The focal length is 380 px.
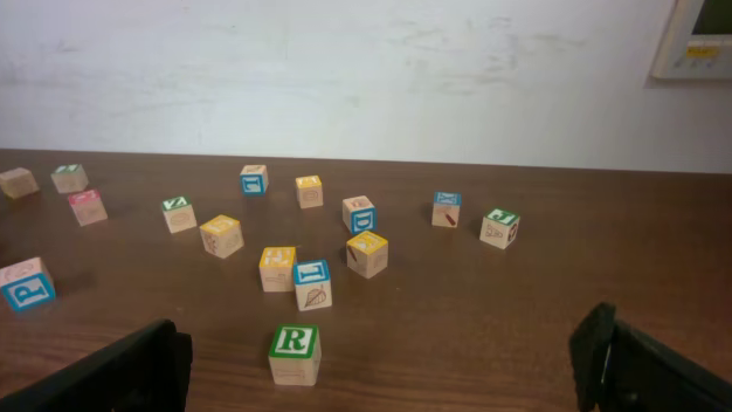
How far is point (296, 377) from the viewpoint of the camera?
0.880 feet

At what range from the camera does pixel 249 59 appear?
56.9 centimetres

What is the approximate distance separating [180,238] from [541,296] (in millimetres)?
391

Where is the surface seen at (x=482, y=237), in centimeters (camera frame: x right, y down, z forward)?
(13.1, 3.5, 42.8)

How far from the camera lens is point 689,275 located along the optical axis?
0.377 meters

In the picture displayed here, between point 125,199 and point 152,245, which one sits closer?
point 152,245

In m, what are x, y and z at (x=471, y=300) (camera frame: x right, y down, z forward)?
(0.097, 0.086, 0.347)

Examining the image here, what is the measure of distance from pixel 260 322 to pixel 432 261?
0.180 m

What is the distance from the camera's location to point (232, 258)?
404 mm

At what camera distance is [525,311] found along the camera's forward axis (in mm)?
336

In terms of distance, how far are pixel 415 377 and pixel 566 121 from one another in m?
0.468

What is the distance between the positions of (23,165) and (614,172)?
0.963 m

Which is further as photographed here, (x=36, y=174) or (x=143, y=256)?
(x=36, y=174)

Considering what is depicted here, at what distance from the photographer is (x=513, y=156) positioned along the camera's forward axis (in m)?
0.606

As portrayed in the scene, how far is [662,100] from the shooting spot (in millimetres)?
539

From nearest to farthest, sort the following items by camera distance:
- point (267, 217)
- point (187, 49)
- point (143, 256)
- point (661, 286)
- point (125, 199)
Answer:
point (661, 286), point (143, 256), point (267, 217), point (125, 199), point (187, 49)

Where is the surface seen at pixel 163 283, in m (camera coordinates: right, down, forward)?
(-0.199, 0.076, 0.369)

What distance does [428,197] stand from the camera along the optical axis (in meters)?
0.520

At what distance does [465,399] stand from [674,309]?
0.223 meters

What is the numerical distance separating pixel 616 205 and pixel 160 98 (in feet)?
2.295

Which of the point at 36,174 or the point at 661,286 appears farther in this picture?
the point at 36,174

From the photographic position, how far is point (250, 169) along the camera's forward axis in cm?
52.7

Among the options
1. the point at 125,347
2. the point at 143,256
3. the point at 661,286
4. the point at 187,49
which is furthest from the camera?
the point at 187,49
